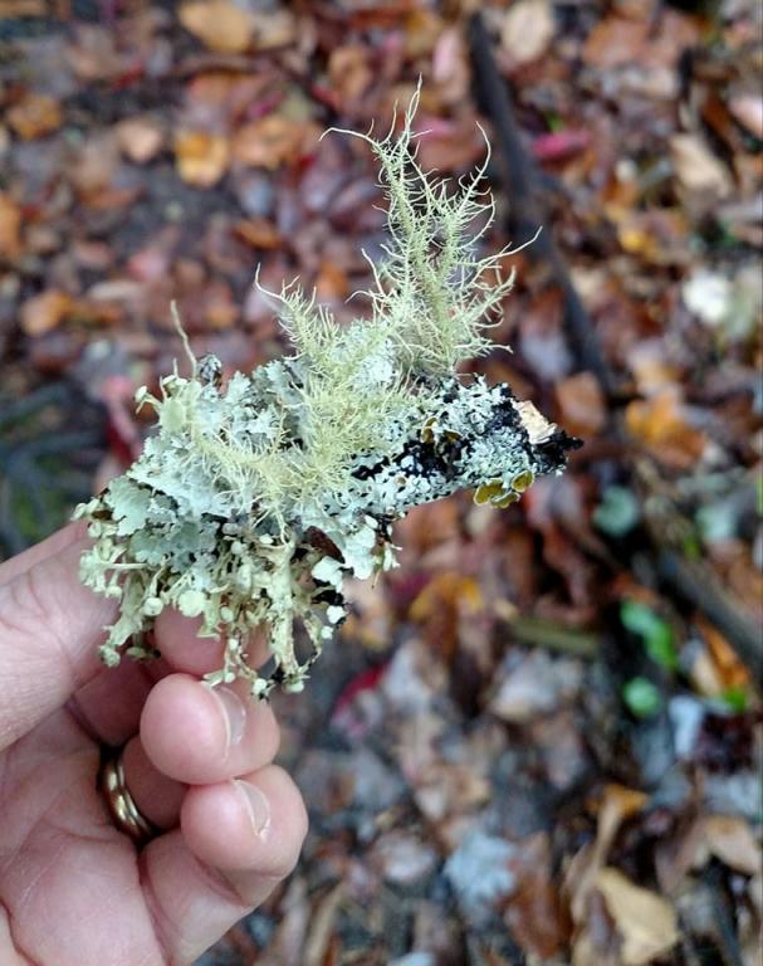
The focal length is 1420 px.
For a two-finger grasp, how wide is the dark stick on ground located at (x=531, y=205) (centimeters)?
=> Just about 2.5 cm.
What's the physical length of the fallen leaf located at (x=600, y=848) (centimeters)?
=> around 9.2 cm
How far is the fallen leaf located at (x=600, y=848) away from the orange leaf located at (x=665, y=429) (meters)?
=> roughly 0.301 m
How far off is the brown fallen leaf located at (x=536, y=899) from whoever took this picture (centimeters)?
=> Approximately 91.2 cm.
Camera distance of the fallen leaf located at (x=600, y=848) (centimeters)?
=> It's about 92.0 cm away.
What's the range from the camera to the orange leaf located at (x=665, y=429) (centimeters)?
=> I'd estimate 102.4 cm.
